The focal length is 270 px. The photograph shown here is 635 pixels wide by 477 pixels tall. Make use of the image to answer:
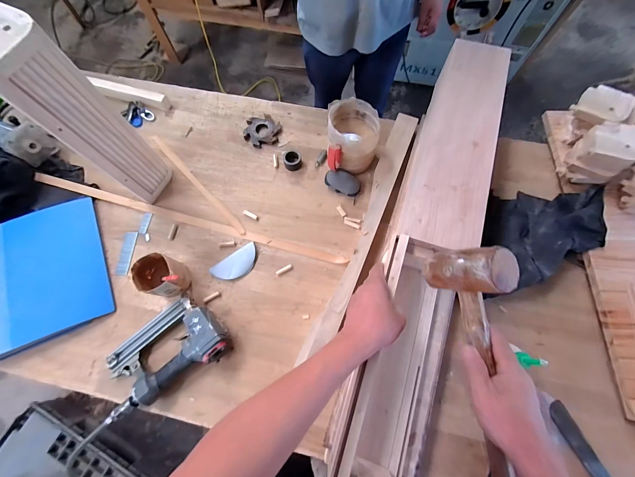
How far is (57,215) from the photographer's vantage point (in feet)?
2.160

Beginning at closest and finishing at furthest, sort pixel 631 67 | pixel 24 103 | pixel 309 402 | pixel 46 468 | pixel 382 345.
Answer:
pixel 309 402, pixel 382 345, pixel 24 103, pixel 46 468, pixel 631 67

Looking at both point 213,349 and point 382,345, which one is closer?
point 382,345

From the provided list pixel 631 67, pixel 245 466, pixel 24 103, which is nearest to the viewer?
pixel 245 466

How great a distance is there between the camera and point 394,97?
65.90 inches

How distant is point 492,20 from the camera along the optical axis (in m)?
1.195

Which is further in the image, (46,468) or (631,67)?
(631,67)

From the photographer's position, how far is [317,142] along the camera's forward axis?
2.439 ft

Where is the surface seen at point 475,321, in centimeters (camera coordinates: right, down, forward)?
(20.5, 10.8, 35.3)

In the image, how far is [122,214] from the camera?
70.8cm

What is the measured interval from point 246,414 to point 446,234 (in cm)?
39.1

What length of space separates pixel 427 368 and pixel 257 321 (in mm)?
354

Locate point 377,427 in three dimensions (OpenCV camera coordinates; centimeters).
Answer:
(10.1, 31.8, 45.8)

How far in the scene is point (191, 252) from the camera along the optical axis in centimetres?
65.1

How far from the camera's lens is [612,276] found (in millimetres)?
560

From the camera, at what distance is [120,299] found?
0.613m

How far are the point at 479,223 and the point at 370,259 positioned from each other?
0.218 m

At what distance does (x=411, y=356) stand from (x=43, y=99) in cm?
73.3

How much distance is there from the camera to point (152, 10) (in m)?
1.576

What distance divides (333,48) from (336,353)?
0.860 m

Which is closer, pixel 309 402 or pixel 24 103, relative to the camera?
pixel 309 402

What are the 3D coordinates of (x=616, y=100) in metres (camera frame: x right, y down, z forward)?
(0.631, -0.292, 0.574)

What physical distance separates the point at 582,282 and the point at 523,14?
120.3cm
